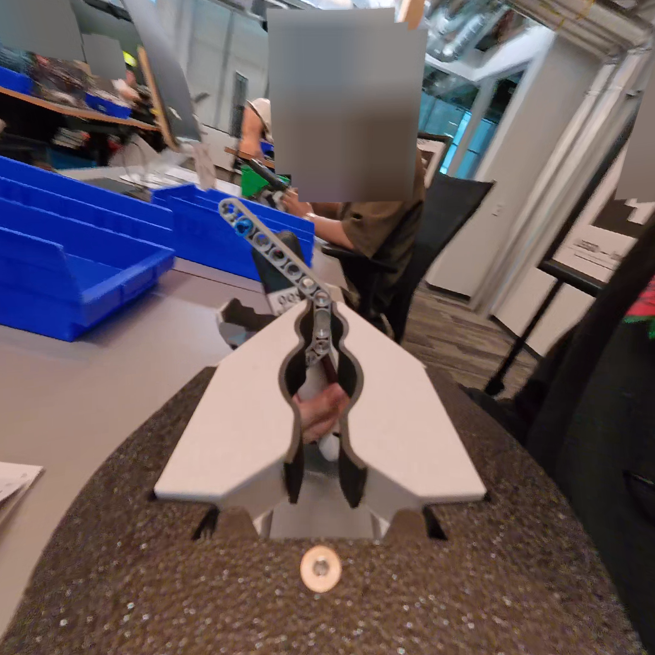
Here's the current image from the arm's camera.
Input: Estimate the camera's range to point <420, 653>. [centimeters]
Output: about 4.1 cm
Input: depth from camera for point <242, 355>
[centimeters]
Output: about 10.1 cm
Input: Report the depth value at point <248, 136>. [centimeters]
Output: about 245.5 cm
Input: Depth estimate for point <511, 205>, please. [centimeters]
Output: about 376.0 cm
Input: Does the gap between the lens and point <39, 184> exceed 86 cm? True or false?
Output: false
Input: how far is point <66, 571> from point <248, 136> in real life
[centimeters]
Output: about 283.6 cm
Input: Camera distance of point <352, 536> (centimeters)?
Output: about 23.6 cm
